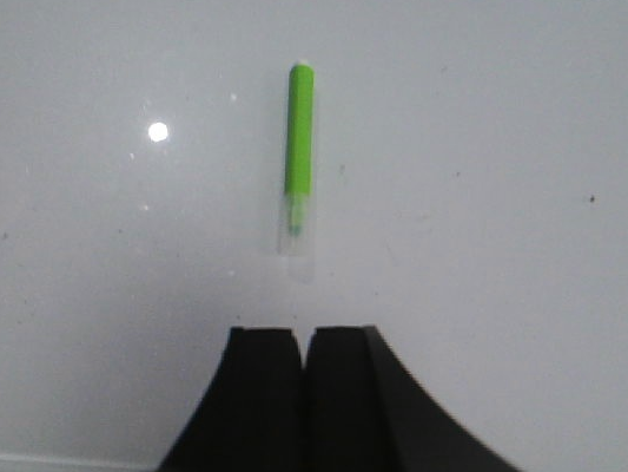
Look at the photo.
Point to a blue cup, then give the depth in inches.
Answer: The camera can't see the blue cup from here.
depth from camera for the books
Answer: I don't see any books in this image.
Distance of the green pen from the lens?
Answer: roughly 14.2in
